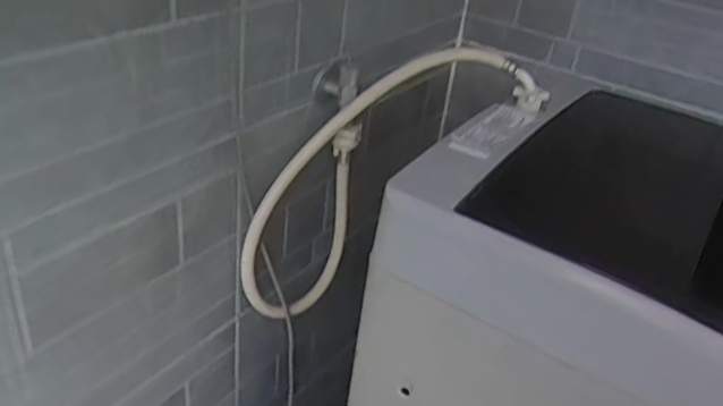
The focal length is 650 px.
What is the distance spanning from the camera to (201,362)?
0.917 m

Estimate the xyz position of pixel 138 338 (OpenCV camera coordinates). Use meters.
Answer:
(-0.265, 0.161, 0.776)

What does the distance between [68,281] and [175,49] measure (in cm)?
25.6

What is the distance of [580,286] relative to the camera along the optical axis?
55.5 centimetres

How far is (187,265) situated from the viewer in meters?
0.800

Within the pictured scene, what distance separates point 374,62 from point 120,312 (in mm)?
590

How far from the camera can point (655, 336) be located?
0.529m

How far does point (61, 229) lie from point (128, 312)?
0.520 feet

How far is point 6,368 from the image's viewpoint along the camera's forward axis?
61.7 centimetres

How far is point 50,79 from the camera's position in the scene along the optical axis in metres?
0.549

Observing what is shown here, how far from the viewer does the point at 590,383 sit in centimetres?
57.6

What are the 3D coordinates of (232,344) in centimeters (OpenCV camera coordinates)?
(-19.5, 21.3, 98.5)

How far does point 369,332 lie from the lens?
2.423ft

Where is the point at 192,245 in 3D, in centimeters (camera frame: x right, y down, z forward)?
(-20.6, 5.2, 79.2)

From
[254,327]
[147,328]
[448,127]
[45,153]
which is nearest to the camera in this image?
[45,153]

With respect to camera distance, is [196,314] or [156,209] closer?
[156,209]

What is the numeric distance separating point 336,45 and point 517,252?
1.400 ft

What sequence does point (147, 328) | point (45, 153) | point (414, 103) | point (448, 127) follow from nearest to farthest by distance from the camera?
point (45, 153)
point (147, 328)
point (414, 103)
point (448, 127)

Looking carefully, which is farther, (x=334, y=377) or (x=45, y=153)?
(x=334, y=377)

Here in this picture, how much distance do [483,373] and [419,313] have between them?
87 millimetres

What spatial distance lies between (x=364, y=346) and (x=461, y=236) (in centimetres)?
21.9

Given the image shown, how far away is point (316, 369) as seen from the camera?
124.0cm

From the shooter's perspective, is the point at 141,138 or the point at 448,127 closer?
the point at 141,138
